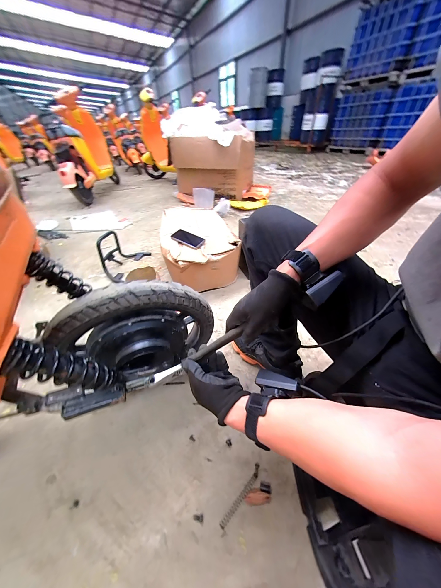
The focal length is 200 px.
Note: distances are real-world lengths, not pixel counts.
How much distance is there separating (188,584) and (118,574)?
12.4 centimetres

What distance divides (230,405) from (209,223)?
922mm

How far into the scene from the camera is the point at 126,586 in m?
0.342

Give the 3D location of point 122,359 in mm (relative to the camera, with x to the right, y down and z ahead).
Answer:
(-208, 140, 427)

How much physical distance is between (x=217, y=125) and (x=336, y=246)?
2077 millimetres

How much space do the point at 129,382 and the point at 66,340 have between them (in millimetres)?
149

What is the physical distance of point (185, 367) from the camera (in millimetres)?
376

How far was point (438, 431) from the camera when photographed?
159 mm

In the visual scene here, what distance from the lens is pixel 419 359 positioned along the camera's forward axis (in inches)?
9.57

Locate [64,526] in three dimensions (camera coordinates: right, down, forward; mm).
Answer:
(-307, 459, 396)

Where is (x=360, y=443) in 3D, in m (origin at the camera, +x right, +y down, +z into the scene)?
(0.127, 0.135, 0.182)

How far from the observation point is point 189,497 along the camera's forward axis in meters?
0.420

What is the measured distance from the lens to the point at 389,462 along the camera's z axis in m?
0.160

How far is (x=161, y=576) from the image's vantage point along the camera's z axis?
34.7 centimetres

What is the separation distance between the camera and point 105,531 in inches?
15.22

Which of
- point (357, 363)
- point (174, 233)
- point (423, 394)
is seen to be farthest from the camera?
point (174, 233)

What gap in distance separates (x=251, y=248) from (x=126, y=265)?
1.009m

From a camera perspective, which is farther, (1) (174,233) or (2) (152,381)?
(1) (174,233)

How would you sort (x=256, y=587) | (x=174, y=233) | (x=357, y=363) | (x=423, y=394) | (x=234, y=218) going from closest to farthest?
1. (x=423, y=394)
2. (x=357, y=363)
3. (x=256, y=587)
4. (x=174, y=233)
5. (x=234, y=218)

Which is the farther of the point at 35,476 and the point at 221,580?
the point at 35,476

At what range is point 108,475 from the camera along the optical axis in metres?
0.450

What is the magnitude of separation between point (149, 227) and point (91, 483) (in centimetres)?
164.7

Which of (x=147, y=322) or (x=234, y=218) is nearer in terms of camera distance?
(x=147, y=322)
